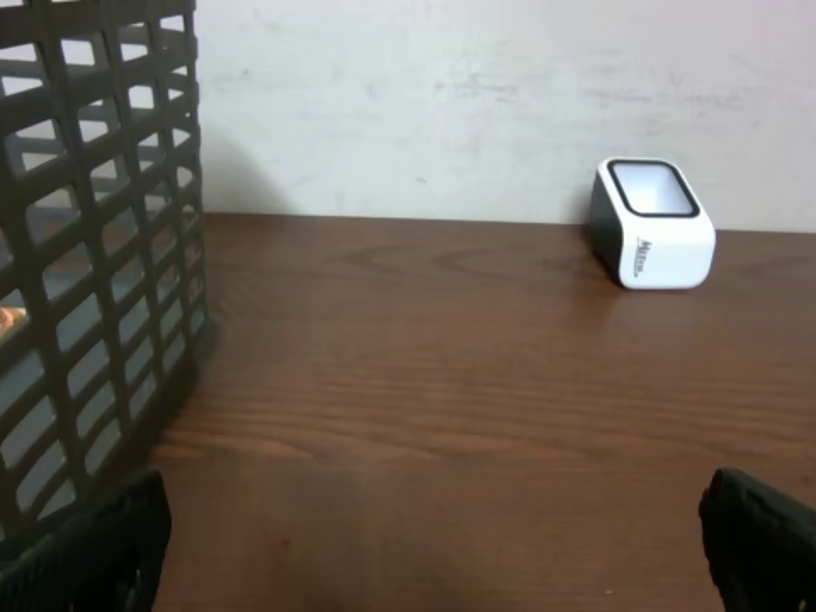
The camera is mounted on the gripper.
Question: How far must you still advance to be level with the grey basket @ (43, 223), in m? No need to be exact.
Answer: 0.11 m

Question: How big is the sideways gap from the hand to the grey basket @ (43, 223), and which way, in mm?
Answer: left: 132 mm

